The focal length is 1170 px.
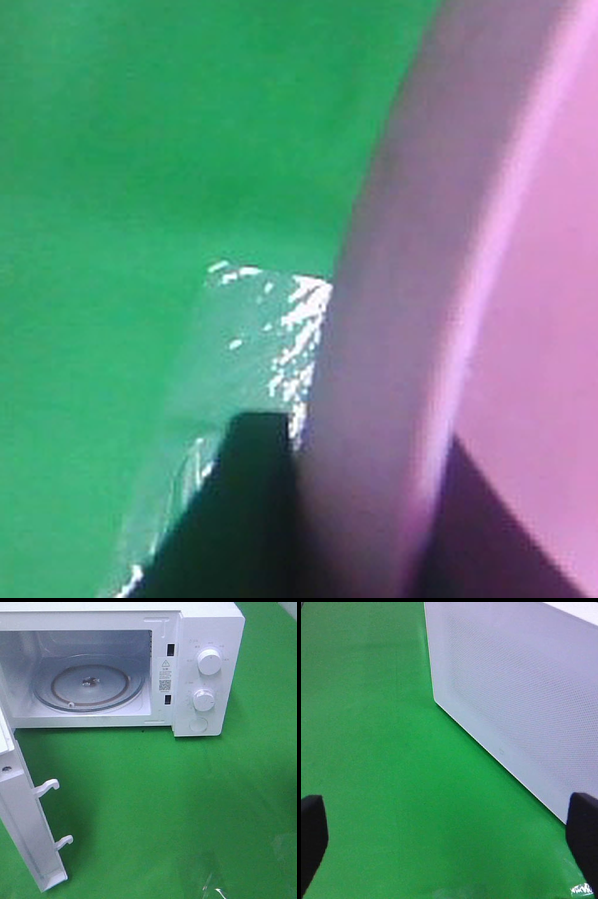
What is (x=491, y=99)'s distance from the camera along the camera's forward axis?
0.282ft

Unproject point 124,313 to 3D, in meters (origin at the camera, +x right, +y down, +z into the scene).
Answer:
(-0.042, 0.003, 0.286)

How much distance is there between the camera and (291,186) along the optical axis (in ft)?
1.004

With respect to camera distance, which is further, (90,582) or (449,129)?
(90,582)

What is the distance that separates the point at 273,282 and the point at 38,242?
0.070 meters

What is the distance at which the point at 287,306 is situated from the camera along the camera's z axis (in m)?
0.317

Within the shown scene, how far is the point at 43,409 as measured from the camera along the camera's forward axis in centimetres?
28.0

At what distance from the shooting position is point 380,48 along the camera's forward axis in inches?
12.25

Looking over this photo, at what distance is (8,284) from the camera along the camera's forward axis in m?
0.265

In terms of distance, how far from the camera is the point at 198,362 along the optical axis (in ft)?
0.998

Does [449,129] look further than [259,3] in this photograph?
No

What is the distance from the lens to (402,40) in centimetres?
31.5

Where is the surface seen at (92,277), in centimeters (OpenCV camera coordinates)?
(-4.9, -0.5, 27.8)

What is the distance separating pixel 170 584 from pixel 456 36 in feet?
0.157

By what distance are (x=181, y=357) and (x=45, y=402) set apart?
37 mm

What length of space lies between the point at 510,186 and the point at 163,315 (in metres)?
0.217

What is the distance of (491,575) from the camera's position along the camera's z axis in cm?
8.7

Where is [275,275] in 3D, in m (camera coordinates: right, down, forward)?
(-0.006, -0.006, 0.312)

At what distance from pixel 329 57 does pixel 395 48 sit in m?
0.023

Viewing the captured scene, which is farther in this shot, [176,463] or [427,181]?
[176,463]

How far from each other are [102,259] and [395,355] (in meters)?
0.198
